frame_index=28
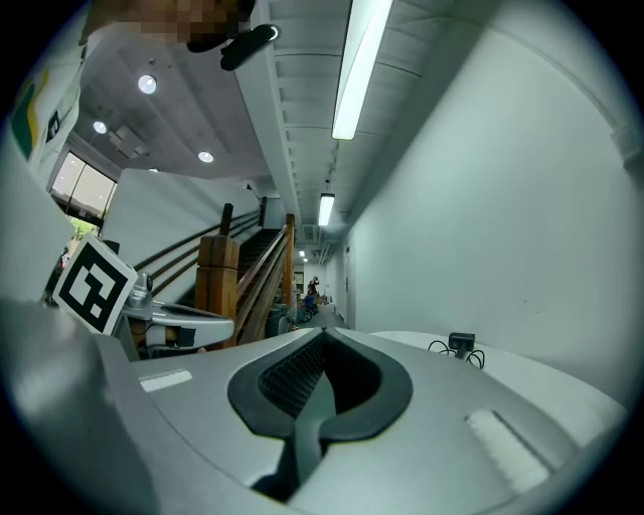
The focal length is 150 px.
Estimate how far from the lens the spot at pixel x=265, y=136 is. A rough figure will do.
about 113 cm
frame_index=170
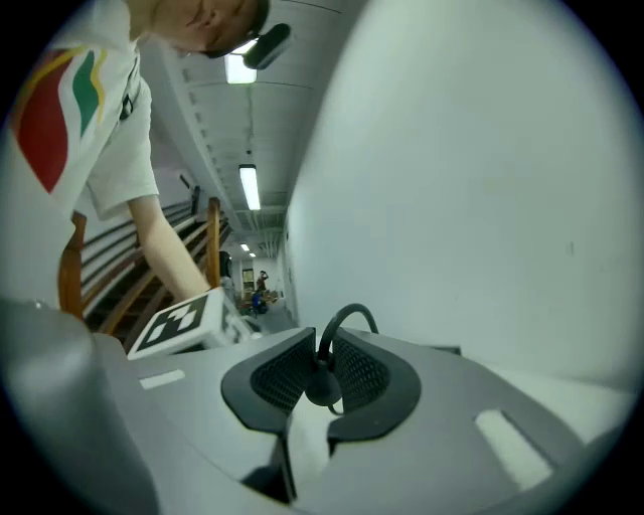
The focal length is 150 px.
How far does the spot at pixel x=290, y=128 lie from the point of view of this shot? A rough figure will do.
about 140 cm
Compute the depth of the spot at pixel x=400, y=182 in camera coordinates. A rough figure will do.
about 41 cm
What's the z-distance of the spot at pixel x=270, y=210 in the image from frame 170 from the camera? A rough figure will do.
about 292 cm
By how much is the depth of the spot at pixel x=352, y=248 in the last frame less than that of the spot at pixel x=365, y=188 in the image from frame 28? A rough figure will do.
150 cm
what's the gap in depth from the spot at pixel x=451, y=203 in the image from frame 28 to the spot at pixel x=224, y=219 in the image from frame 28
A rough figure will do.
about 200 cm
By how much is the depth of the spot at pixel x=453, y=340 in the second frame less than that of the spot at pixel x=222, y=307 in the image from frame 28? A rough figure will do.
32 cm
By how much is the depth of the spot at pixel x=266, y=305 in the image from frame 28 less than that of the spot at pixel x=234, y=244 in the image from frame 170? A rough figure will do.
235 cm
